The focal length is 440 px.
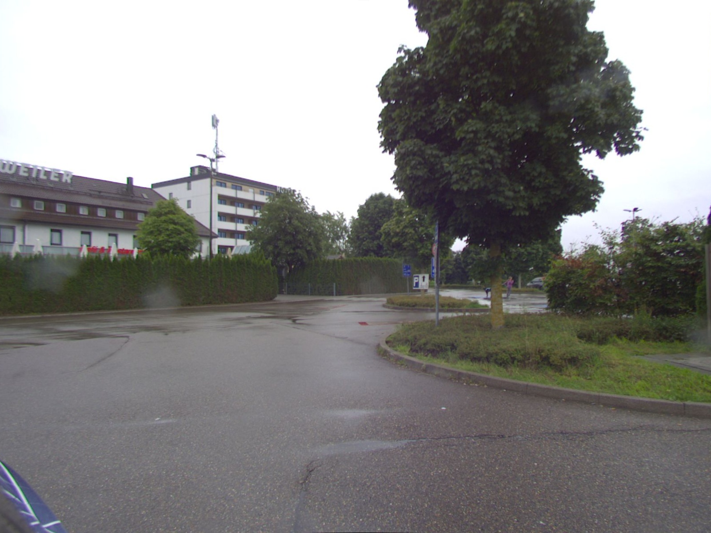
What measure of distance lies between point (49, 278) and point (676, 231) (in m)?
26.2

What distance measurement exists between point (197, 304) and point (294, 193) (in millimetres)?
14483

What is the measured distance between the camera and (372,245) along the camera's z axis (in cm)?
4931

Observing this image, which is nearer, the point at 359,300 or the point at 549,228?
the point at 549,228

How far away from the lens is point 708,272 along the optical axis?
9.06m

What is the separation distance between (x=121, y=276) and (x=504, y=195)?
77.1 feet

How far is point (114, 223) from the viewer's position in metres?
47.7

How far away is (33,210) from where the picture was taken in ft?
137

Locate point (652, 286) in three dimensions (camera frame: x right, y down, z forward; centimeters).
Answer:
(733, 48, 1075)

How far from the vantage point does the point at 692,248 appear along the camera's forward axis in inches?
378

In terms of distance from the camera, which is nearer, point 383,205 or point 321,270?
point 321,270

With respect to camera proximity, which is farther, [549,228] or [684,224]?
[684,224]

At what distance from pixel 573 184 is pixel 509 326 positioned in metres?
2.93

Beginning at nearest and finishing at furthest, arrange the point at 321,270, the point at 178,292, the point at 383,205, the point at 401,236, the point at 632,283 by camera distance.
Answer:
the point at 632,283
the point at 401,236
the point at 178,292
the point at 321,270
the point at 383,205

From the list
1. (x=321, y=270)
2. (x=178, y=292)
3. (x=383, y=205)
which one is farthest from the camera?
(x=383, y=205)

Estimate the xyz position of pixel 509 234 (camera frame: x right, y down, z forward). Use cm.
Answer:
(282, -58, 802)

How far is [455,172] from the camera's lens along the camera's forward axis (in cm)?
673

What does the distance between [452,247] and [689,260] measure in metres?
13.5

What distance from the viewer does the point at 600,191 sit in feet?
22.2

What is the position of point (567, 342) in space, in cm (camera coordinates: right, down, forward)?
(310, 108, 641)

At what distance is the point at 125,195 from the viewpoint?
5247cm

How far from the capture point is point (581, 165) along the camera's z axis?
266 inches

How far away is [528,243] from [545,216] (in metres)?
0.88
